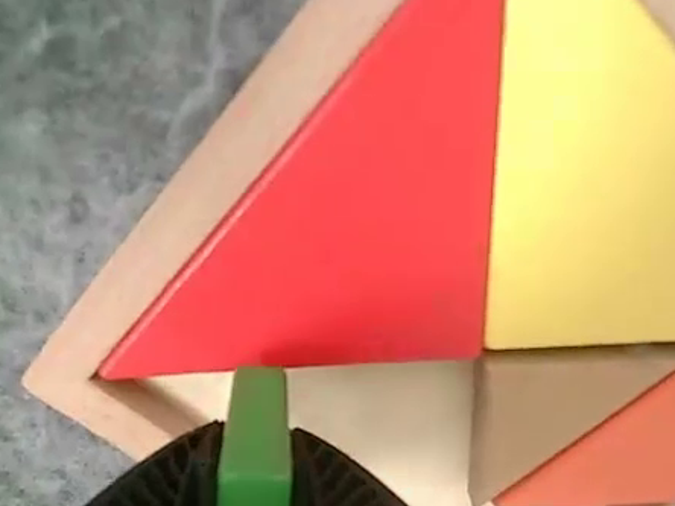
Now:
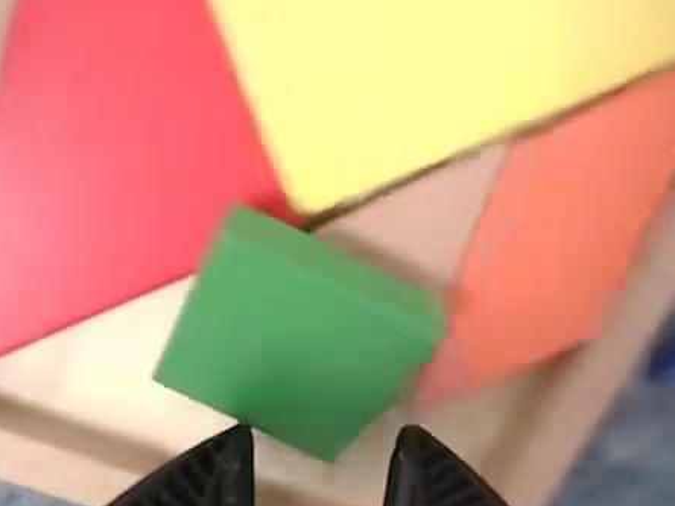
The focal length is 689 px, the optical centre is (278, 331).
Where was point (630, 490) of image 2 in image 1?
out of view
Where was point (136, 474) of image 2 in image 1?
hidden
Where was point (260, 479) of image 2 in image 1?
out of view
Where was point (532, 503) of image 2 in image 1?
out of view
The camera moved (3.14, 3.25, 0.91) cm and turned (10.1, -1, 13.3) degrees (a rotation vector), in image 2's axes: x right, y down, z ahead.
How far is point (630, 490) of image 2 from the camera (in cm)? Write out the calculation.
Match in image 1: out of view, so can't triangulate
Depth ≈ 13.9 cm
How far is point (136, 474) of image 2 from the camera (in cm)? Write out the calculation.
Match in image 1: hidden, so can't triangulate
Depth ≈ 12.4 cm
